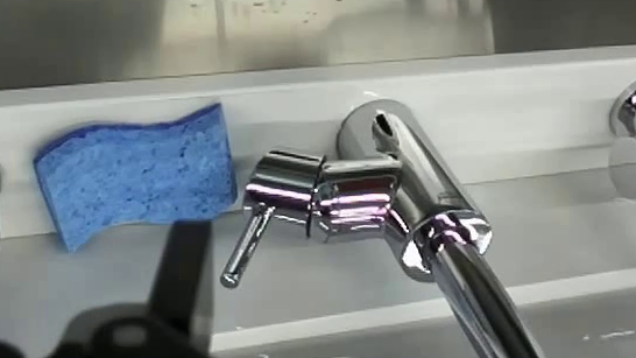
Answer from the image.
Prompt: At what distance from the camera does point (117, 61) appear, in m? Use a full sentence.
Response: The camera sees point (117, 61) at a depth of 0.539 m.

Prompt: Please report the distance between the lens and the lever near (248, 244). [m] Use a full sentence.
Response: The distance from the camera to the lever near (248, 244) is 0.446 m.

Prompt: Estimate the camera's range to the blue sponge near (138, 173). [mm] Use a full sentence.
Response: The blue sponge near (138, 173) lies at roughly 484 mm from the camera.

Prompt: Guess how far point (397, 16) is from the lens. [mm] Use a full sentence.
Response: The distance between the lens and point (397, 16) is 638 mm.

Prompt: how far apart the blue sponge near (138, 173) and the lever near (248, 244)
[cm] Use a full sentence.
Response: The lever near (248, 244) lies at a distance from the blue sponge near (138, 173) of about 8.5 cm.

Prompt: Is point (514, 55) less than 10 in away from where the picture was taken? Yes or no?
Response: no

